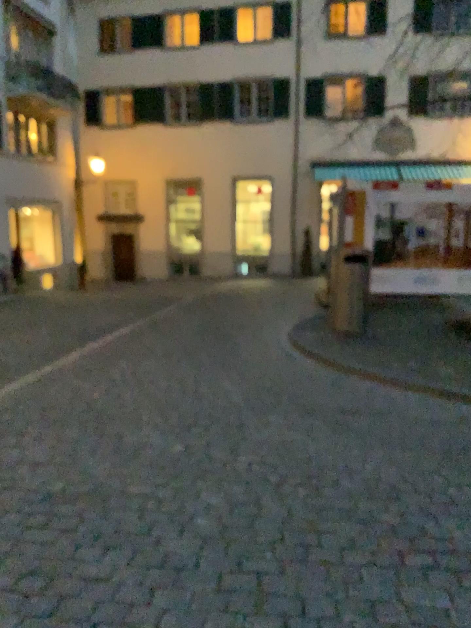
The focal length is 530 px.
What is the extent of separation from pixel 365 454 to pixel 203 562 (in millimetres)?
1536

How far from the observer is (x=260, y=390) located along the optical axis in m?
4.81

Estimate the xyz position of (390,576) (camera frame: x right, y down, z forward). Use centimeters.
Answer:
(65, 112, 222)

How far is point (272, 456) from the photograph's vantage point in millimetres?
3441

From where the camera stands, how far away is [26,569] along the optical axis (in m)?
2.27

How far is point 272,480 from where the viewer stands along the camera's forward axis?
3.10m

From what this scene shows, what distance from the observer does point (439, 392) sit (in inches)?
185

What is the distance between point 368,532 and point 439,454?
1174mm

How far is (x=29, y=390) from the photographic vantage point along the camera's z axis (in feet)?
16.1

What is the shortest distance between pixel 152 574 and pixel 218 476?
96 centimetres

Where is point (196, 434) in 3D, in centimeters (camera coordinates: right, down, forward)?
(-27, 91, 381)

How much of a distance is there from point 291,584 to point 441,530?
87 cm

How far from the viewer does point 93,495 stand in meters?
2.90

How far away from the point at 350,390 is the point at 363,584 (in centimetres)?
273

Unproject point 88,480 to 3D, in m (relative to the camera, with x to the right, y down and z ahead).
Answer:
(-0.84, 1.00, 3.08)

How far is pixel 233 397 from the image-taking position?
182 inches

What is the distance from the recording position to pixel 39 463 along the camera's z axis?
332 cm
